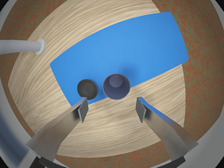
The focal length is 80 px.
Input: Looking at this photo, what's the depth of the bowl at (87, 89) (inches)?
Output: 14 inches.
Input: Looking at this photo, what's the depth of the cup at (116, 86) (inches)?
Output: 14 inches.
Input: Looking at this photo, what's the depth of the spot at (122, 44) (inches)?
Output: 12 inches.
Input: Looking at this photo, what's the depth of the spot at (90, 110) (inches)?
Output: 15 inches.
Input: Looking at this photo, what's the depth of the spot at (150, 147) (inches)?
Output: 57 inches.
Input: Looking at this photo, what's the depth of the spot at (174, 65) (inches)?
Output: 12 inches.
